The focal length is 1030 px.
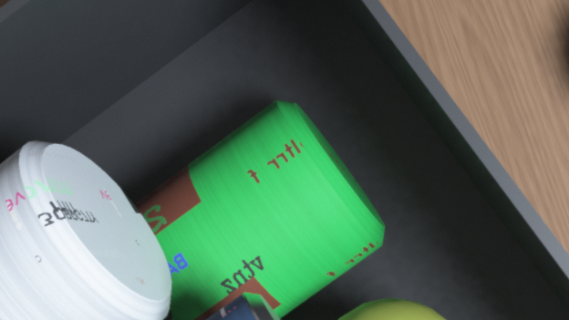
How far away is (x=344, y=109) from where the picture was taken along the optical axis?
0.526m

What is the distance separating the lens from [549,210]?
0.508 m

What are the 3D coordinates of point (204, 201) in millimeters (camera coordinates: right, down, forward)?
(-35, 18, 452)

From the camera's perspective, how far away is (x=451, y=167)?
0.515 m

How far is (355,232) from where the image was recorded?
450mm

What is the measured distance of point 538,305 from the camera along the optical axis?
1.651 ft

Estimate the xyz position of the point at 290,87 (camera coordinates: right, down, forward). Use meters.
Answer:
(0.003, -0.037, 0.531)

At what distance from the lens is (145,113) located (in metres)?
0.543

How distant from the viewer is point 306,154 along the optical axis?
1.452 feet

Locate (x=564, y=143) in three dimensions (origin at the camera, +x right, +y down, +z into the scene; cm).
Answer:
(13.9, -0.8, 50.9)

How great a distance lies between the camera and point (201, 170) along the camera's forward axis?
463 mm

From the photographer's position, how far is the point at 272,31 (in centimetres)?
53.5
